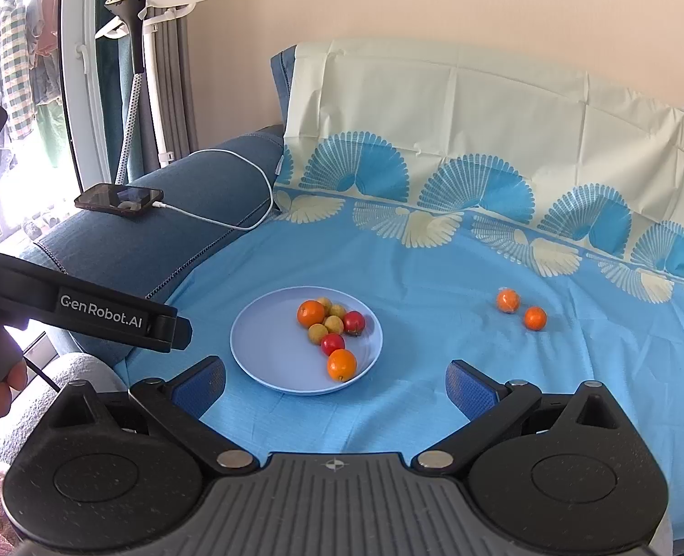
is the phone behind point 517,17 depth-wise Answer: nope
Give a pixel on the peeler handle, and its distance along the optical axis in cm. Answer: no peeler handle visible
Locate a plate and estimate the distance from the camera (cm). Answer: 258,353, 41.6 centimeters
Point 581,490 — depth? Answer: 4.0 centimeters
